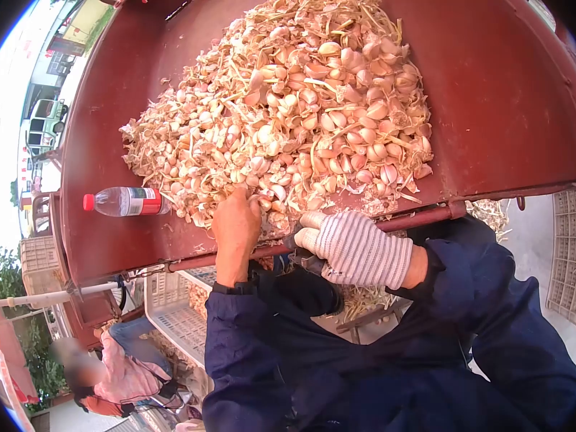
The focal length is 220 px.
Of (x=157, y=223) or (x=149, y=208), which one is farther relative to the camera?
(x=157, y=223)

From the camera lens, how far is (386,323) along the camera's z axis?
651 mm

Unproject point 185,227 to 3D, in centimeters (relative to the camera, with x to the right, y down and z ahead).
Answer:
(-23.7, 2.6, 47.4)

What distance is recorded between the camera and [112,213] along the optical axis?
37.5 centimetres

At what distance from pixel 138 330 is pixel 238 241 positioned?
111.5 cm

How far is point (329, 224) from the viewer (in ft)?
0.751

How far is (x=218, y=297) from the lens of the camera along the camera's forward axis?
0.860ft

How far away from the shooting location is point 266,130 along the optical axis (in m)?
0.321

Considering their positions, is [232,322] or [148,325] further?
[148,325]

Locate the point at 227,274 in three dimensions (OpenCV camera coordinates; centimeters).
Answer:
(-8.0, 7.7, 27.9)

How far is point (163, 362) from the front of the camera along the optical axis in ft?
3.035

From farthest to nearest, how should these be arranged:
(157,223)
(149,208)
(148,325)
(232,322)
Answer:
(148,325)
(157,223)
(149,208)
(232,322)

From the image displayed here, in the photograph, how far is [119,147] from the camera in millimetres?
429

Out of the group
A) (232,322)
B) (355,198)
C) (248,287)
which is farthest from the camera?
(355,198)

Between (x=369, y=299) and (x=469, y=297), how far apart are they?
54.8cm

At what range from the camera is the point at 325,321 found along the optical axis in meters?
0.749

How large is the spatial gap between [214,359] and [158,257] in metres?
0.343

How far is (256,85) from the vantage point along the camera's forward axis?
293mm

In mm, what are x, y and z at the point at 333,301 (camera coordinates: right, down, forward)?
(144, 270, 656)

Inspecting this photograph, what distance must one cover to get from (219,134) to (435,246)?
1.271 ft

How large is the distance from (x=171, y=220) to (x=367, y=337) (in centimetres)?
74.1

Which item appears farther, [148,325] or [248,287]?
[148,325]

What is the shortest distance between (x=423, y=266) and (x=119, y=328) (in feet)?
4.217
